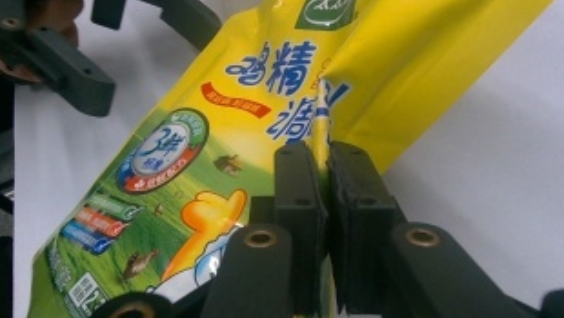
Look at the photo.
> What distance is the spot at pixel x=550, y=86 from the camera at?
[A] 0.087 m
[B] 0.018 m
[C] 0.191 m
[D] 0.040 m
[C]
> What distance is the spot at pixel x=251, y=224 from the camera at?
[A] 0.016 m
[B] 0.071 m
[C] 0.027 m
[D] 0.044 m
[B]
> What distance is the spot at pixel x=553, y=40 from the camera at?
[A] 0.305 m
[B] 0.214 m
[B]
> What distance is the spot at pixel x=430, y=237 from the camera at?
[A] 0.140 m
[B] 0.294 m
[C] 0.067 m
[C]
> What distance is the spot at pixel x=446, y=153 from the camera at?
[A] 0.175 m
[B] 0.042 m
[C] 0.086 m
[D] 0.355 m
[A]
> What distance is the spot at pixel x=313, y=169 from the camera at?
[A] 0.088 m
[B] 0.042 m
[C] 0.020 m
[A]
